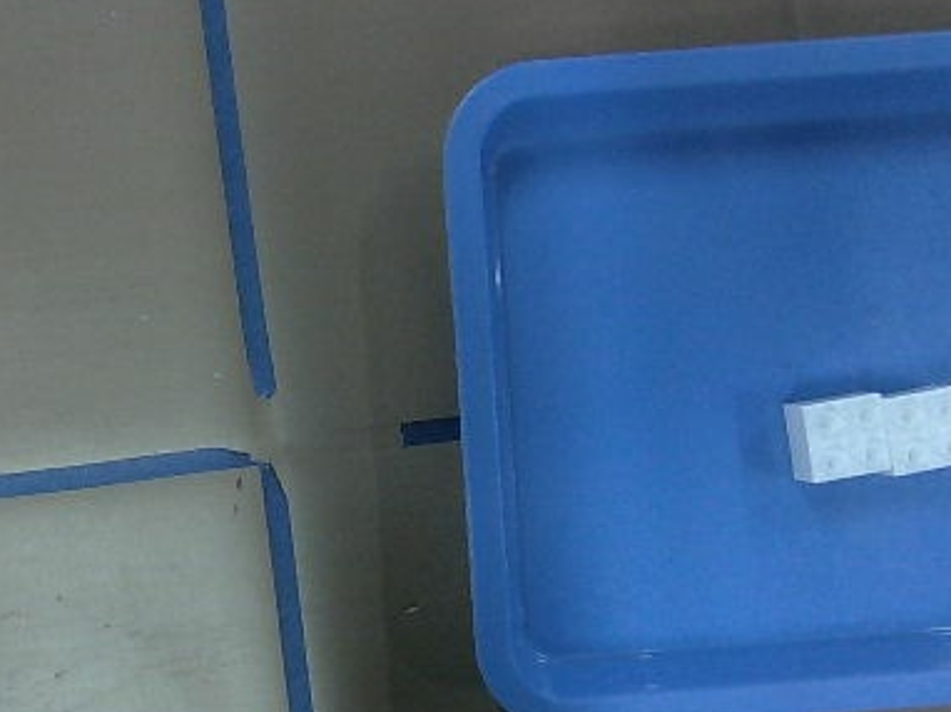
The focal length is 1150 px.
Prompt: Suppose a robot must pull the block at (x=832, y=434), not push it, so it ends up further off-centre in the image. Which side of the block at (x=832, y=434) should the gripper hold, left or right?
Response: Right

Prompt: If air were blown at the block at (x=832, y=434) from the photo's middle outward, which way would the block at (x=832, y=434) be pushed, right or left?
Response: Right

Prompt: Facing the lens head-on, would the tray at (x=705, y=237) be off to your right or left?
Response: Left

